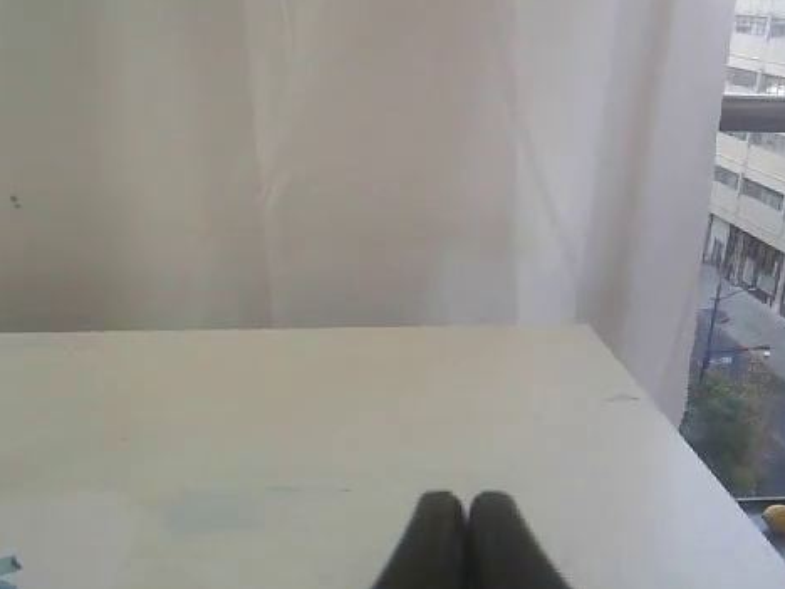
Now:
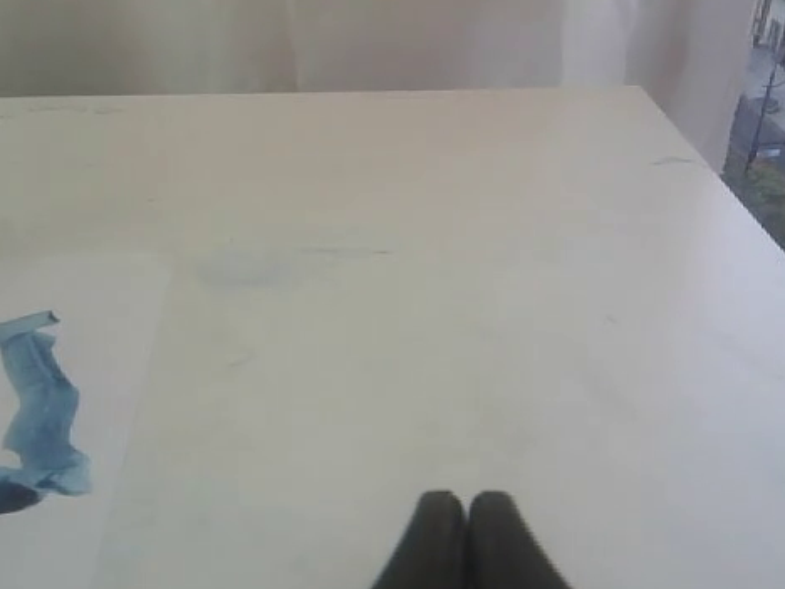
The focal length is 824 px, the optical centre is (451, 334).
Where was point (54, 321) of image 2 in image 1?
[17, 567]
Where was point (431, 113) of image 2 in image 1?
[397, 345]
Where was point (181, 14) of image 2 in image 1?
[167, 256]
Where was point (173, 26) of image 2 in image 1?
[159, 266]
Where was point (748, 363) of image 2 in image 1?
out of view
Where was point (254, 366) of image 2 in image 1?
out of view
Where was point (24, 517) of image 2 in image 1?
out of view
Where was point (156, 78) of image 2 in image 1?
[139, 311]
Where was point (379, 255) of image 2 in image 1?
[343, 492]
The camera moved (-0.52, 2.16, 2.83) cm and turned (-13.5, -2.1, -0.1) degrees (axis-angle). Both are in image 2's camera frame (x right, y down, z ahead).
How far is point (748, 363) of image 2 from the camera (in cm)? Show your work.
In image 1: out of view, so can't triangulate
Estimated depth ≈ 40.8 cm
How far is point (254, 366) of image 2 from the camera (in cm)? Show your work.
In image 1: out of view, so can't triangulate
Estimated depth ≈ 39.7 cm
